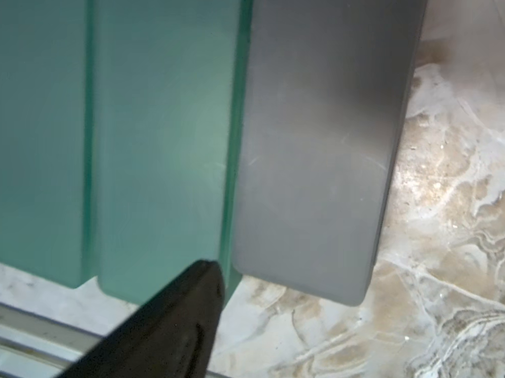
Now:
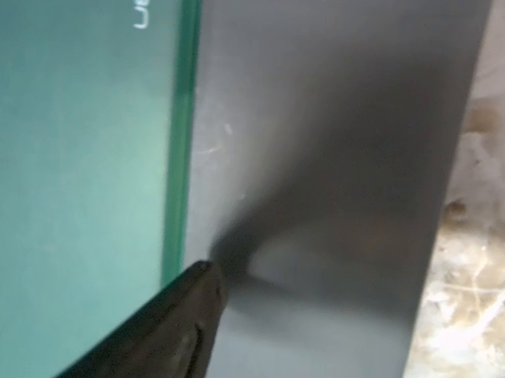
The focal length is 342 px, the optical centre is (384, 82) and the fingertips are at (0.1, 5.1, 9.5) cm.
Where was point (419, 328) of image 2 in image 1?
[397, 208]
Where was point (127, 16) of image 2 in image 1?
out of view
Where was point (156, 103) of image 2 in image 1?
[227, 37]
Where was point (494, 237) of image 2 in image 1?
[449, 139]
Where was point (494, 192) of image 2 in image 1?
[447, 106]
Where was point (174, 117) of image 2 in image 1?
[238, 48]
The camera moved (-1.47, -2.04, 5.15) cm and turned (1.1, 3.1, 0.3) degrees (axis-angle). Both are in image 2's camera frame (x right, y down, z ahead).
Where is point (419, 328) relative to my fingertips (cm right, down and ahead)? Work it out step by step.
In image 1: (397, 208)
Lens distortion: small
With the camera's turn undone = (397, 208) rotated by (-1.1, -3.1, -0.3) degrees = (379, 215)
Disparity in y = 215 - 328 = -113 px
Pixels from centre = 215 - 82 = 133 px
Depth = (focal length * move down - pixels from centre * move ahead) / disparity = (342 * (-2.04) - 133 * 5.15) / (-113) = (-697.68 - 684.95) / (-113) = -1382.63 / (-113) = 12.2 cm
Right of the camera ≈ 1.2 cm
Down from the camera ≈ 8.2 cm
Offset = (right, down, depth) - fingertips = (1.2, 8.2, 12.2) - (0.1, 5.1, 9.5) = (1.1, 3.1, 2.7) cm
Would the fingertips close on that exact spot? no
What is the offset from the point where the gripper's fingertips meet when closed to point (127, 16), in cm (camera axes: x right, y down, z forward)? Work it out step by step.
In image 1: out of view, so can't triangulate
Estimated depth ≈ 8.3 cm
Right of the camera = (x - centre x) * depth / focal length = (127 - 384) * 8.3 / 342 = -6.2 cm
Down from the camera = (y - centre y) * depth / focal length = (16 - 82) * 8.3 / 342 = -1.6 cm
Offset = (right, down, depth) - fingertips = (-6.2, -1.6, 8.3) - (0.1, 5.1, 9.5) = (-6.3, -6.7, -1.2) cm
Would the fingertips close on that exact spot? no
